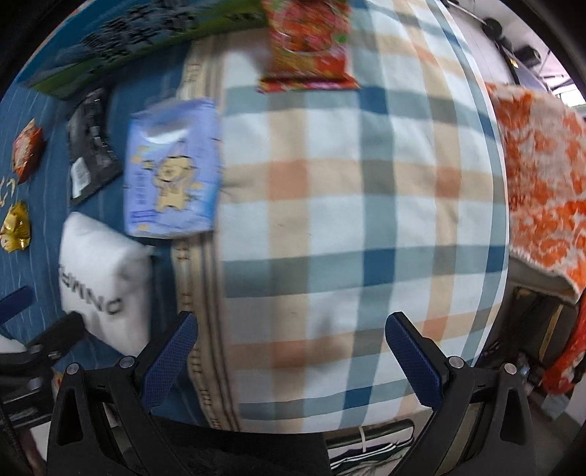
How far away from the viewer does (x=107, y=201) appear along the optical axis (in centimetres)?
15.9

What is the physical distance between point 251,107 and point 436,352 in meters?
0.197

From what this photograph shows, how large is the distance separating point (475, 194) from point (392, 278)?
13.1cm

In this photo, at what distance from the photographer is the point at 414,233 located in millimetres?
173

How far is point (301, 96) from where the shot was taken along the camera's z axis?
155mm

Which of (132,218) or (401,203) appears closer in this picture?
(132,218)

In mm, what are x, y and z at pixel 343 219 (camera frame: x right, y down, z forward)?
(40, -22, 169)

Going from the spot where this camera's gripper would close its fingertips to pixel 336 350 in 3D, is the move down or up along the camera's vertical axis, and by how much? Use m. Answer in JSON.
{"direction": "down", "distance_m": 0.054}

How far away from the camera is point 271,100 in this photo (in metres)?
0.155

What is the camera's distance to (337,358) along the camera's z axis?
18.5 cm

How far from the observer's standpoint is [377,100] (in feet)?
0.516

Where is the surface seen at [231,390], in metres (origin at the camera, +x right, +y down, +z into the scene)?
(-0.058, 0.140, 0.186)

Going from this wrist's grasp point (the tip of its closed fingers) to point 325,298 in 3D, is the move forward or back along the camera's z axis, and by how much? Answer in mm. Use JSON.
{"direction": "forward", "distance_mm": 47}

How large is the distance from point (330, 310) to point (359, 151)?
13.1 cm

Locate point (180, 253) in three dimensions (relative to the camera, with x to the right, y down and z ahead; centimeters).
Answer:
(-8.9, 0.4, 16.7)

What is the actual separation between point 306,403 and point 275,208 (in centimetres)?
19.1

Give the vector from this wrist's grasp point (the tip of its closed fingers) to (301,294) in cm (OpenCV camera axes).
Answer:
(0.7, 0.0, 4.6)

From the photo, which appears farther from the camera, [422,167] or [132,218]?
[422,167]

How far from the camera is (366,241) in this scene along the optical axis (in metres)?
0.172

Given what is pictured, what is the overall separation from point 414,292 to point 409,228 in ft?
0.191

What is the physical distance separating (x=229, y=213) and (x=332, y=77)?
0.147 meters

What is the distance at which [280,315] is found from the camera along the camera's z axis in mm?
177

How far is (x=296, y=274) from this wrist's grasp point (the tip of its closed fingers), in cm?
4.7

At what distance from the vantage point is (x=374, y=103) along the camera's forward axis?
158mm

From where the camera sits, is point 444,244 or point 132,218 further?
point 444,244
